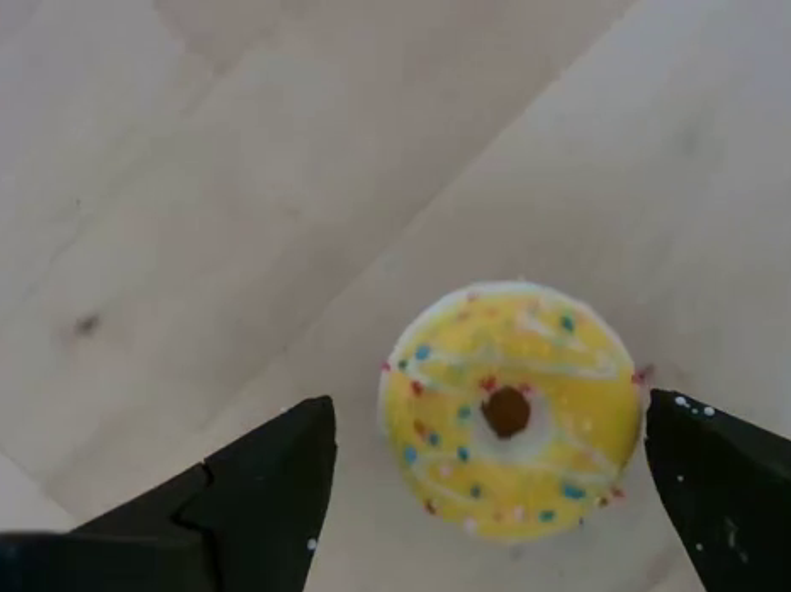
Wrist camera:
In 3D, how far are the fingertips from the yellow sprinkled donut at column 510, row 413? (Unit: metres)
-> 0.006 m.
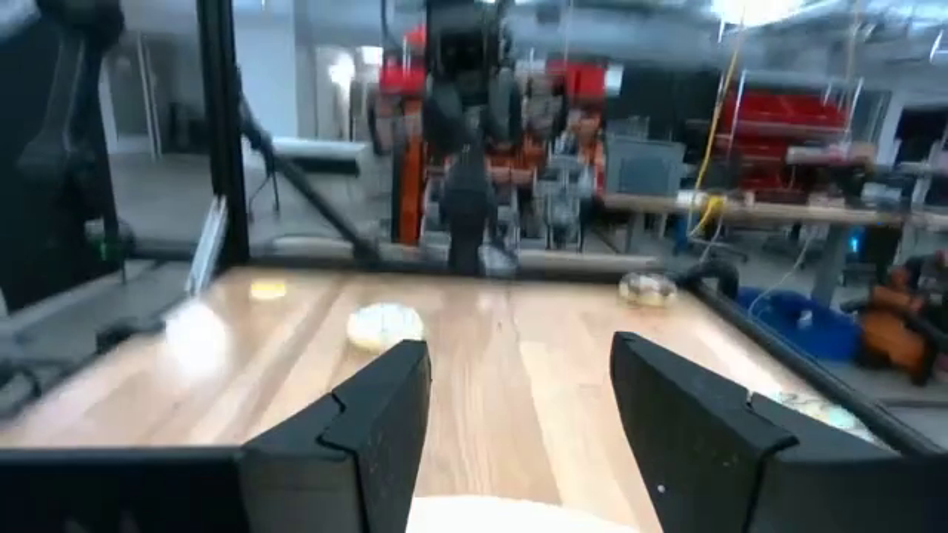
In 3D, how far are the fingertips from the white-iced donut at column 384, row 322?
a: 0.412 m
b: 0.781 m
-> a
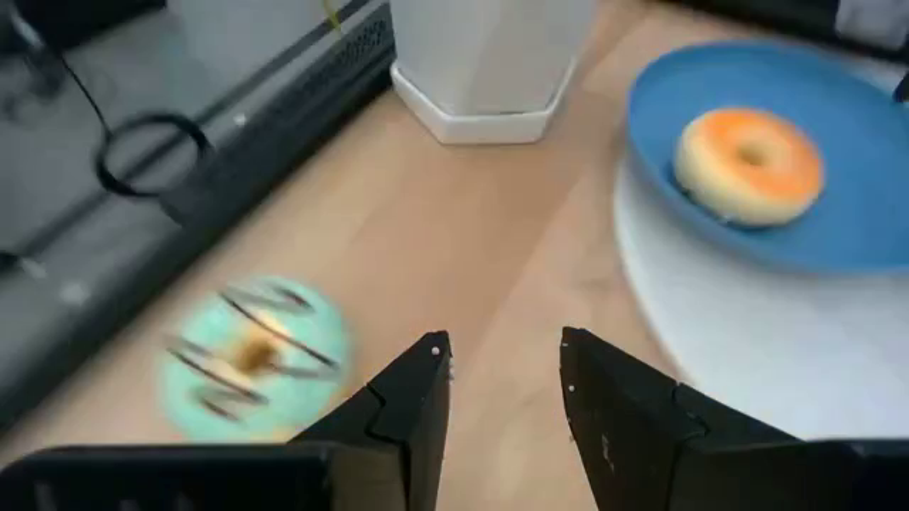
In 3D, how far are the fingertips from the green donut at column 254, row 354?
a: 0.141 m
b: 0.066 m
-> a
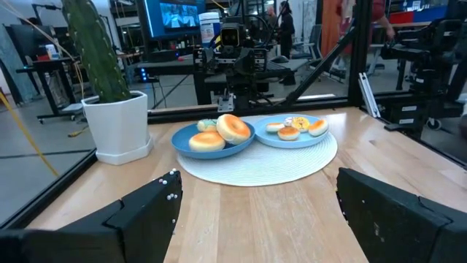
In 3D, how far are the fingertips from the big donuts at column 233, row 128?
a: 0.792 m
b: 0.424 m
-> b
